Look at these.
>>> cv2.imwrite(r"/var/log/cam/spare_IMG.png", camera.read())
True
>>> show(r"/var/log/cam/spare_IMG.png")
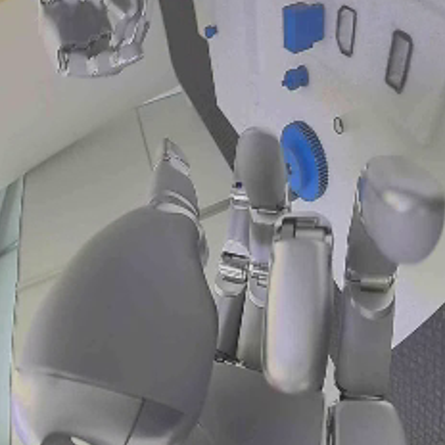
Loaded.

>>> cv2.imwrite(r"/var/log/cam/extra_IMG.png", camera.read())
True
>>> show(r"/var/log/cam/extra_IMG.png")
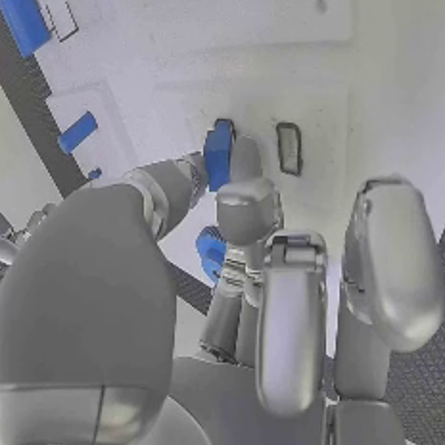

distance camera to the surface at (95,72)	7.3 inches.
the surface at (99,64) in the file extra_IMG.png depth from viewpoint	6.9 inches.
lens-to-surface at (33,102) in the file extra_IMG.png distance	13.0 inches.
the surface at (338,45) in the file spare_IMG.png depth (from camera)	5.3 inches.
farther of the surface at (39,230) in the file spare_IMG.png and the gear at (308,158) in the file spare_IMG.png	The surface at (39,230) in the file spare_IMG.png.
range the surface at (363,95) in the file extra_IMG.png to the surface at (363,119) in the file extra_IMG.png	0.3 inches.
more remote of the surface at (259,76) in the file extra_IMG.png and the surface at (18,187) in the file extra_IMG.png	The surface at (18,187) in the file extra_IMG.png.
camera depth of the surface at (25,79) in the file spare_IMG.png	35.0 inches.
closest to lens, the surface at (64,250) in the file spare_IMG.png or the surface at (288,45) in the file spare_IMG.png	The surface at (288,45) in the file spare_IMG.png.
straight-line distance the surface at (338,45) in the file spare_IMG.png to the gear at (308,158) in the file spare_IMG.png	3.1 inches.
